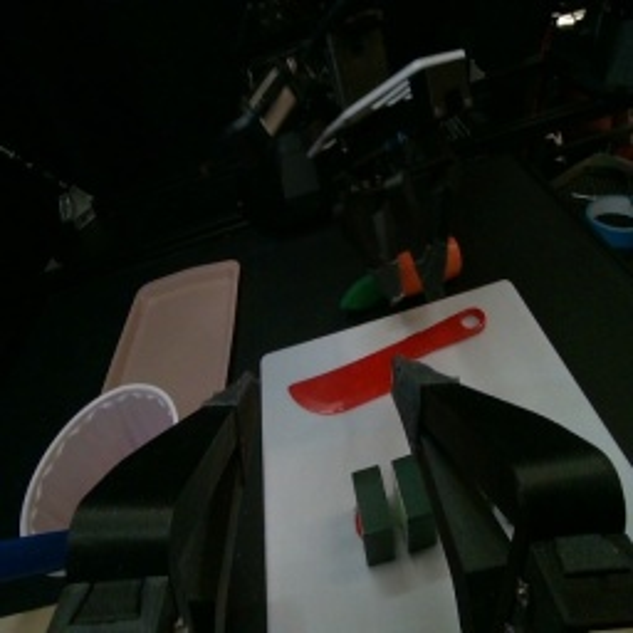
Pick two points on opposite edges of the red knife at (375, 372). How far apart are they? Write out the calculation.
Real size ~ 17.1 cm
Edge pixels: (303, 404), (487, 325)
Apparent size = sqrt((487 - 303)**2 + (404 - 325)**2) = 200 px
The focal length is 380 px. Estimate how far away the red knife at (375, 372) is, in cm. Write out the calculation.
Depth = focal length * real size / apparent size = 380 * 17.1 / 200 = 32.5 cm
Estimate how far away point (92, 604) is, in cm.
6.7
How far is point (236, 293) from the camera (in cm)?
43.7
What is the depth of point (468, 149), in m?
0.51
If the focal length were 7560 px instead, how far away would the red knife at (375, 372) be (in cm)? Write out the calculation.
Depth = focal length * real size / apparent size = 7560 * 17.1 / 200 = 646.4 cm
